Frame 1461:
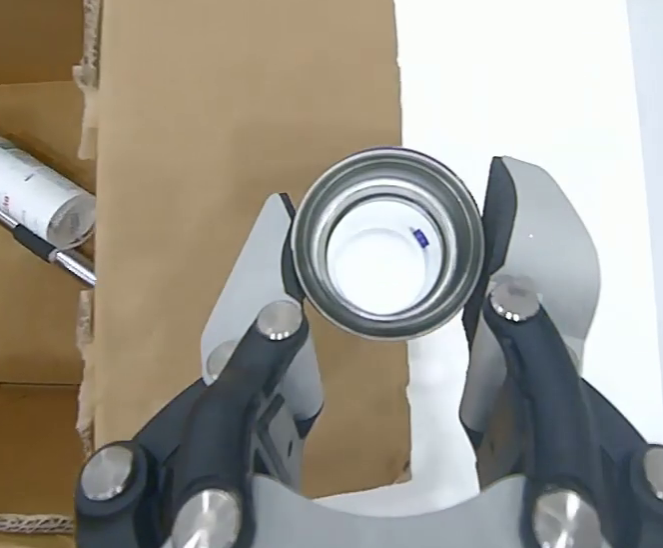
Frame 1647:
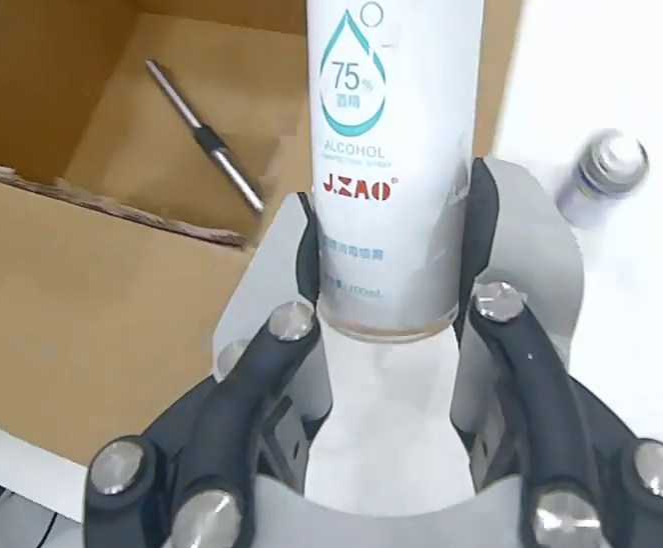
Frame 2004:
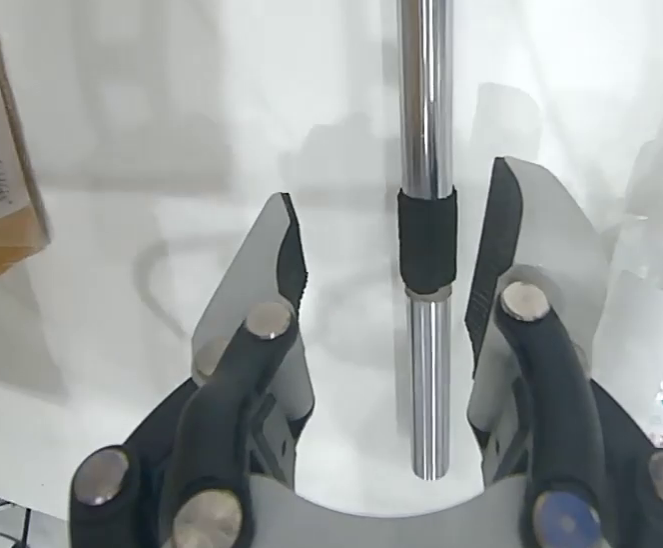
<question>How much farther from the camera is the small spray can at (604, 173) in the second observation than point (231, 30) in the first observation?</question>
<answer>8.9 cm</answer>
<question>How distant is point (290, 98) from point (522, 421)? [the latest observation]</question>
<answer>12.6 cm</answer>
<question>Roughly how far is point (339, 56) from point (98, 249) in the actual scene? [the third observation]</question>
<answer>13.5 cm</answer>
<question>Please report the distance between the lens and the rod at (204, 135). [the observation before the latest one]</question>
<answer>45.4 cm</answer>
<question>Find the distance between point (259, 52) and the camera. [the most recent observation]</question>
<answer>15.5 cm</answer>
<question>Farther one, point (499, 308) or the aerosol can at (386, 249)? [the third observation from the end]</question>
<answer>The aerosol can at (386, 249)</answer>
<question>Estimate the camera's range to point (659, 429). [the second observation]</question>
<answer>34.7 cm</answer>
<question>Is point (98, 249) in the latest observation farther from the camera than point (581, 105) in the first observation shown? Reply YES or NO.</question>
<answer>NO</answer>
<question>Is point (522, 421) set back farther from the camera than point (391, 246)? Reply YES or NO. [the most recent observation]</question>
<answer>NO</answer>
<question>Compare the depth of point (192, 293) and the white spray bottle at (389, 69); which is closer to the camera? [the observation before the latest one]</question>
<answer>The white spray bottle at (389, 69)</answer>
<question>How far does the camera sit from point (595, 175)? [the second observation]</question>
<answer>28.8 cm</answer>
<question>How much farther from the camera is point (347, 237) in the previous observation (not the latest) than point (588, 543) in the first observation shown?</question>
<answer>4.9 cm</answer>
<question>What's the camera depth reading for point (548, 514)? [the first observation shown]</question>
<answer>6.5 cm</answer>
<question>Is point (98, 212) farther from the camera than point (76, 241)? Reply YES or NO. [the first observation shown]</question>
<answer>NO</answer>
